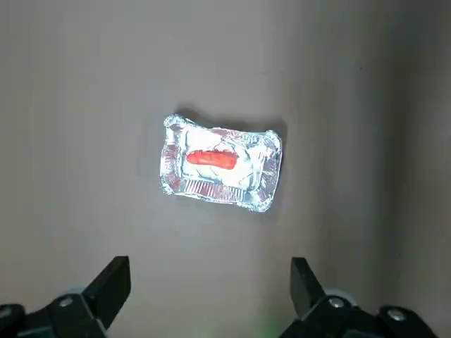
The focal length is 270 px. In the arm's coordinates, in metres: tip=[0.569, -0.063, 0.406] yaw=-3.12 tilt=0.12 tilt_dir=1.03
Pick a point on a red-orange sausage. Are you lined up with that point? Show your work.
Red-orange sausage: pixel (212, 159)
Where the gripper would land: (237, 155)
Gap right in the picture ≈ -0.049 m
Gap up in the picture ≈ -0.008 m
Picture right, in the arm's axes = (cos(yaw), sin(yaw)) = (cos(-3.12), sin(-3.12)) = (-1.000, -0.022)
Picture up, in the arm's axes = (-sin(yaw), cos(yaw)) = (0.022, -1.000)
Move = gap right × picture right + gap up × picture up = -0.049 × (-1.000, -0.022) + (-0.008) × (0.022, -1.000) = (0.049, 0.009) m
New position = tip + move = (0.569, -0.063) + (0.049, 0.009) = (0.618, -0.054) m
Distance to move = √(0.049² + 0.009²) = 0.050 m
Lined up (within 0.02 m)? 0.050 ≥ 0.02, so no
